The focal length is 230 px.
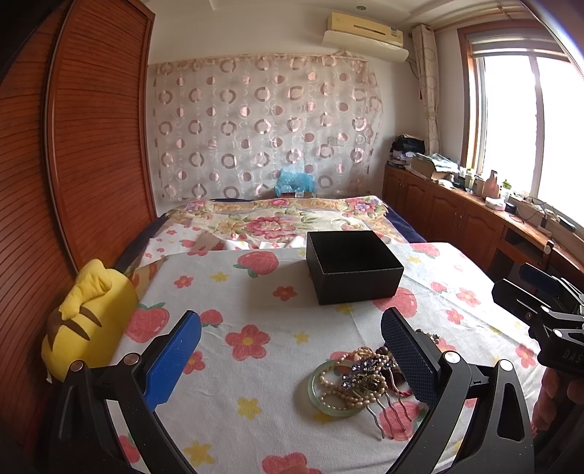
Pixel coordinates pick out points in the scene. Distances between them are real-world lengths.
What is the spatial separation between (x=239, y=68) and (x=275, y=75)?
1.116ft

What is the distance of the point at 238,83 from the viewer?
1.60 meters

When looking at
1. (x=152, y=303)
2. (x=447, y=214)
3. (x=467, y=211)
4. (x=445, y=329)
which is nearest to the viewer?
(x=445, y=329)

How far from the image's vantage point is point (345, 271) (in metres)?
0.38

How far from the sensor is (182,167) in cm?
190.6

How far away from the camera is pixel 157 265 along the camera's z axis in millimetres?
476

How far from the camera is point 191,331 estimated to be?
0.313 feet

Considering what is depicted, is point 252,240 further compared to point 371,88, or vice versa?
point 371,88

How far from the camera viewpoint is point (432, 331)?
0.26 metres

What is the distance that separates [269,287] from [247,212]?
1079 millimetres

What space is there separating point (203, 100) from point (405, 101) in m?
2.06

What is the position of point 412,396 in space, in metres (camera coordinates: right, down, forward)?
(0.134, 0.164, 0.181)

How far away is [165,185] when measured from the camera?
1.95 m

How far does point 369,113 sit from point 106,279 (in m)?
2.37

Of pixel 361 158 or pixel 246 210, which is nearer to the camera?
pixel 246 210

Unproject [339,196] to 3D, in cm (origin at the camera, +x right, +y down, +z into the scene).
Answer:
(48.8, -52.0, 219.8)

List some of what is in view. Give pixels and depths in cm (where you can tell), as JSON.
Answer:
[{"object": "yellow plush toy", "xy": [88, 325]}, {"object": "open black box", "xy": [352, 266]}, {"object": "wooden wardrobe", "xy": [73, 146]}, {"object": "green bangle", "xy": [318, 396]}, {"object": "floral bedspread", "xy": [277, 219], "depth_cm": 129.9}, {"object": "strawberry-print cloth", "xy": [256, 321], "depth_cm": 28.7}]

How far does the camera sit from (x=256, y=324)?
0.929ft
